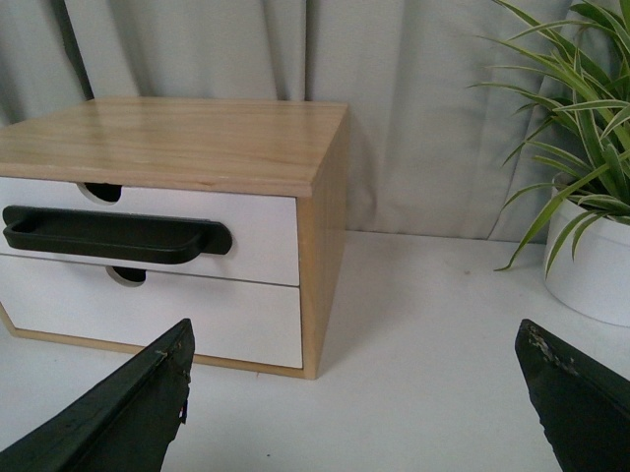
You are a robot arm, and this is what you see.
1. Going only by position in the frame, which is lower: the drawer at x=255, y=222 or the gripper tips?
The gripper tips
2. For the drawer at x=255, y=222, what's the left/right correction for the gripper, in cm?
Left 5.4 centimeters
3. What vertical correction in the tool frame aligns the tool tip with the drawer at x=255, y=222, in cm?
Down 6.6 centimeters
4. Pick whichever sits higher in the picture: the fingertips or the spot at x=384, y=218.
The spot at x=384, y=218
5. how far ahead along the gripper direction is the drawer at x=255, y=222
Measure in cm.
Approximately 18.7 centimeters
